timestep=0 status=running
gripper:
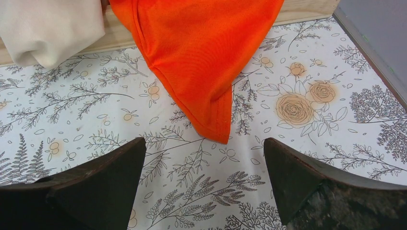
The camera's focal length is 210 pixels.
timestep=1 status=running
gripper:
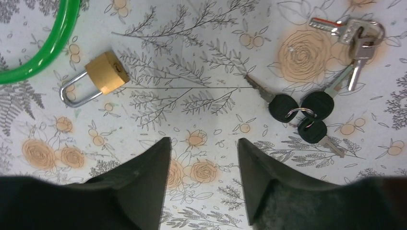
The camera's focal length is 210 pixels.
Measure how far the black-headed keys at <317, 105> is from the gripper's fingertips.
9.8 centimetres.
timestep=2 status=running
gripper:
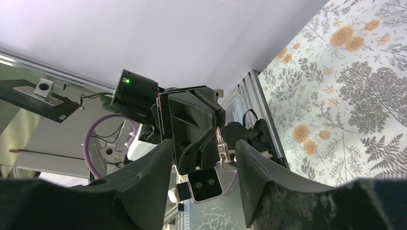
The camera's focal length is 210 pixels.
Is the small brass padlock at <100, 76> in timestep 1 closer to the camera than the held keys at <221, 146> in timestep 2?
Yes.
